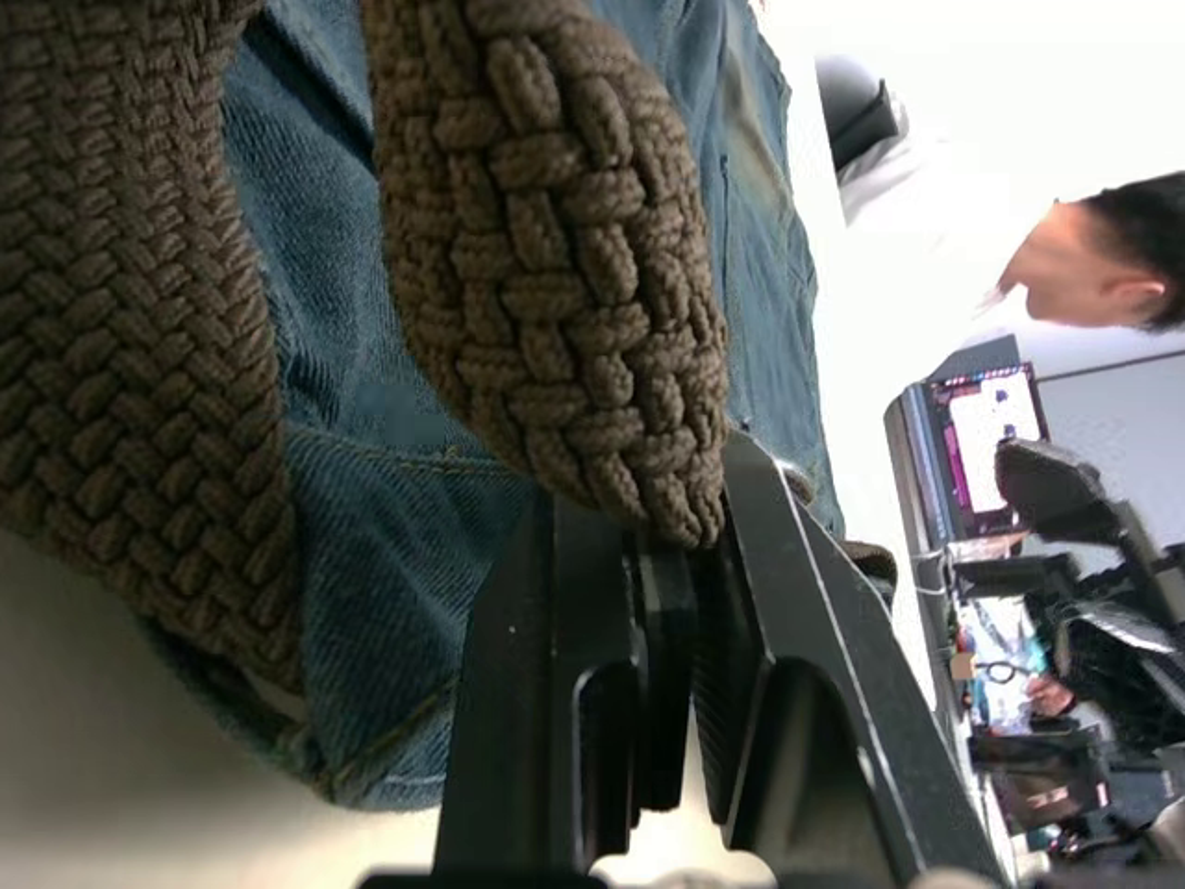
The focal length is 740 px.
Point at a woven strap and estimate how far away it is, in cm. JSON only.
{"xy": [561, 319], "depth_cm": 5.7}
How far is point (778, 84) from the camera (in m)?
0.51
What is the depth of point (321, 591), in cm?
9.1
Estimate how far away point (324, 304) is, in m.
0.11
